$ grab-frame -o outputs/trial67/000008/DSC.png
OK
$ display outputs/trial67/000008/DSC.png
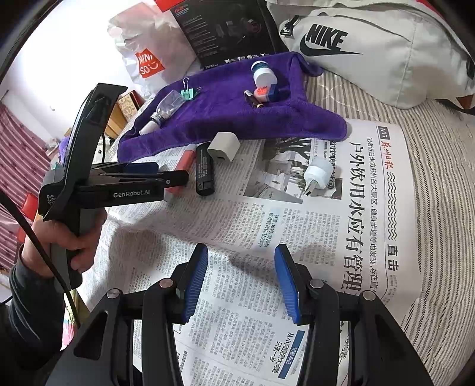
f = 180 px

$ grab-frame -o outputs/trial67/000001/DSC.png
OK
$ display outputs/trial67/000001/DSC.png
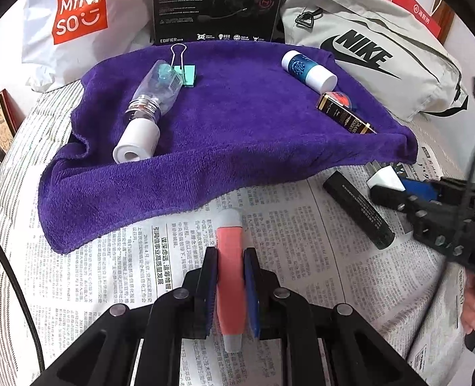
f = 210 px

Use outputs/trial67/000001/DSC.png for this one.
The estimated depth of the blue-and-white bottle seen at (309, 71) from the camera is 8.6 in.
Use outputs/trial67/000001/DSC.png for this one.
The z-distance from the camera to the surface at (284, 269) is 4.9 in.
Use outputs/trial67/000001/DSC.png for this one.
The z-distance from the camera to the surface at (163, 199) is 5.0 in.
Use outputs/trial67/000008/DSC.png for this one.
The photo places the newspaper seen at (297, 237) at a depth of 5.7 in.
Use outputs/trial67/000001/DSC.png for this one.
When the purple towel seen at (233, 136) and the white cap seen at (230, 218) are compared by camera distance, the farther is the purple towel.
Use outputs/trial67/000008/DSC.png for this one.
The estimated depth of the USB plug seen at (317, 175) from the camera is 5.8 in.
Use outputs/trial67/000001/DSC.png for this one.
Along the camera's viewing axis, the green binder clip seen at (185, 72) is 7.8 in out.
